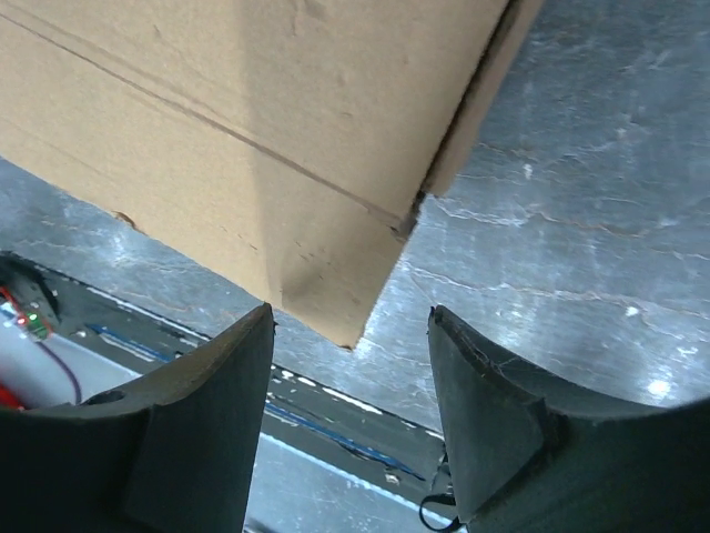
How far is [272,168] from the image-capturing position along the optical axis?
0.12 meters

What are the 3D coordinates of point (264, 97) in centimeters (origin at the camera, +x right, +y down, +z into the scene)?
(-2.3, -4.4, 11.1)

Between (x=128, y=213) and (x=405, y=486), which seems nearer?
(x=128, y=213)

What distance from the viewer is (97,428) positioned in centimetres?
4.7

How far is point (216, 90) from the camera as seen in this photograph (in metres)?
0.12

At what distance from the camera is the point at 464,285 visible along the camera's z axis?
0.22m

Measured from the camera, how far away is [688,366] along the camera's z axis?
0.19m

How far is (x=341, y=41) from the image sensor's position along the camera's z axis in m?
0.10

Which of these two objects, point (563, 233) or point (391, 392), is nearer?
point (563, 233)

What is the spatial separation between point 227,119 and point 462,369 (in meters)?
0.09

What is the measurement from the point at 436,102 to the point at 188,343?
34.3 centimetres

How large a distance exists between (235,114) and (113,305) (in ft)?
1.13

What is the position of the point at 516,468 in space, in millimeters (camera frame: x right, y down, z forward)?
(26, 32, 70)

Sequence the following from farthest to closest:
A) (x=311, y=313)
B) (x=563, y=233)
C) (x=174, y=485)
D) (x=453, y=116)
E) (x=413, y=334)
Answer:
(x=413, y=334), (x=563, y=233), (x=311, y=313), (x=453, y=116), (x=174, y=485)

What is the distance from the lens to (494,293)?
21.1 centimetres

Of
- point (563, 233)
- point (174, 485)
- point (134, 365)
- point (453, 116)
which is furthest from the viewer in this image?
point (134, 365)

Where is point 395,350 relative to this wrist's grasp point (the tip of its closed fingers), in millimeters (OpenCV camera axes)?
(27, 34, 119)

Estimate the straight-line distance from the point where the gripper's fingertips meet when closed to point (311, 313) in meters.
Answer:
0.01

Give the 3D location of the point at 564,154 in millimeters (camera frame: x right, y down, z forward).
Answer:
(78, -42, 160)

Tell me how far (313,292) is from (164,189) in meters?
0.06

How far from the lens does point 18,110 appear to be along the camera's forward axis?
0.500ft

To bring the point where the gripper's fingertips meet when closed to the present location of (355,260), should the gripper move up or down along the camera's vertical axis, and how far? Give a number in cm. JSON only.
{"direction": "up", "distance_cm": 1.9}

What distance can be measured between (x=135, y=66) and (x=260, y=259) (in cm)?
6.7

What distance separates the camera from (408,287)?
0.759 ft

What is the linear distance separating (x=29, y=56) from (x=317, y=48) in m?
0.10

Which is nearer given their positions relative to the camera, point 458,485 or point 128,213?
point 458,485

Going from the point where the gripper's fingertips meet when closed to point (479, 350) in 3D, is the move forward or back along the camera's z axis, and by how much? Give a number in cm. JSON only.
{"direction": "back", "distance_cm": 4.7}
